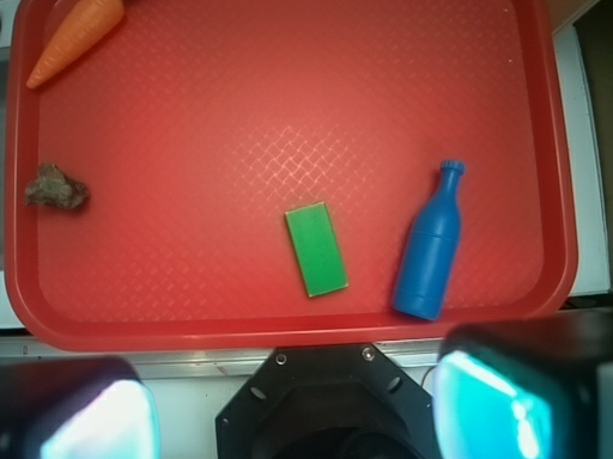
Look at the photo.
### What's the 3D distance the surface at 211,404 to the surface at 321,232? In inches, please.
5.8 inches

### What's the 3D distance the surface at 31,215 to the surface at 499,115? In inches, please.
14.1 inches

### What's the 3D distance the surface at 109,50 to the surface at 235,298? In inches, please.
8.3 inches

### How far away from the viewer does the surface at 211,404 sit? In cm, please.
27.8 centimeters

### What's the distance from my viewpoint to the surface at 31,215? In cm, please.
27.6 centimeters

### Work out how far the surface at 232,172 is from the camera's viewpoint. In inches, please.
11.4 inches

